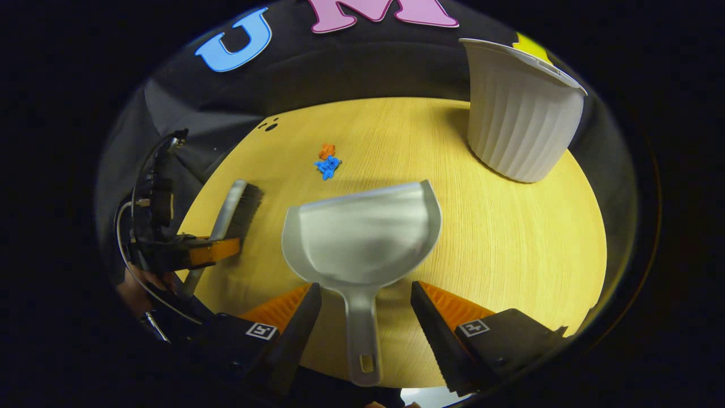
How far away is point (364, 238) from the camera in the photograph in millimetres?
237

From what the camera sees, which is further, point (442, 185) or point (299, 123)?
point (299, 123)

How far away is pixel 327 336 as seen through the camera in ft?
0.58

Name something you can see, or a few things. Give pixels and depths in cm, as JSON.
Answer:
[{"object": "crumpled orange scrap", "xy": [327, 150], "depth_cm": 34.0}]

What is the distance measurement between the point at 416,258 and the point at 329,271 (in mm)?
113

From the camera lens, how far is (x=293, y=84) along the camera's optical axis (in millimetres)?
443

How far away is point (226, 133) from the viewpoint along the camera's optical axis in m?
0.56

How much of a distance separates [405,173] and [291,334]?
290 millimetres

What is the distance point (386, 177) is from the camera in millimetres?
298

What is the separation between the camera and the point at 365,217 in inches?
9.96

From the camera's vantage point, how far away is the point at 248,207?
0.994 ft

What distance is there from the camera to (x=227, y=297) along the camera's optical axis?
0.22 metres

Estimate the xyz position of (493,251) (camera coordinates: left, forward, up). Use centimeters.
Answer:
(-17.8, 19.4, -6.7)

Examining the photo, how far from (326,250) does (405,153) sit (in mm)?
239

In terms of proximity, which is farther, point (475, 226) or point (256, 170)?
point (256, 170)

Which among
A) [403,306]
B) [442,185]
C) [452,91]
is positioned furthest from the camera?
[452,91]

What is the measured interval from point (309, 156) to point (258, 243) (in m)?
0.23

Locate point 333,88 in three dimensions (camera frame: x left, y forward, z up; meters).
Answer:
(0.099, 0.468, 0.447)
